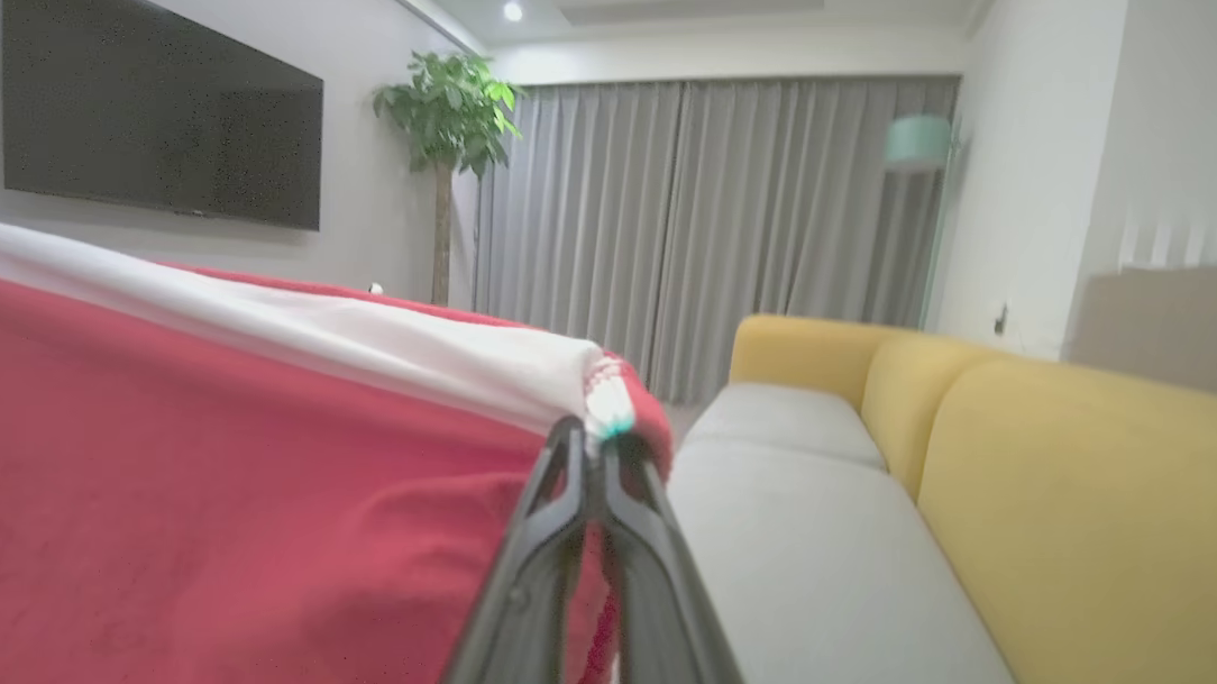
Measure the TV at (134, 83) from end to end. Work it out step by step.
Actual size ≈ 120.4 cm
Edges: (2, 64), (321, 110)
Apparent size = √((321 − 2)² + (110 − 64)²) = 322 px
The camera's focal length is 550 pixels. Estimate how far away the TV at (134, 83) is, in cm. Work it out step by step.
Depth = focal length × actual size ÷ apparent size = 550 × 120.4 ÷ 322 = 205.7 cm
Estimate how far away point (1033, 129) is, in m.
1.837
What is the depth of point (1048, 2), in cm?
182.1
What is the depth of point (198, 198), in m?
2.152
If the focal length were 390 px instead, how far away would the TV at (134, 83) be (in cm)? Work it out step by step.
Depth = focal length × actual size ÷ apparent size = 390 × 120.4 ÷ 322 = 145.8 cm
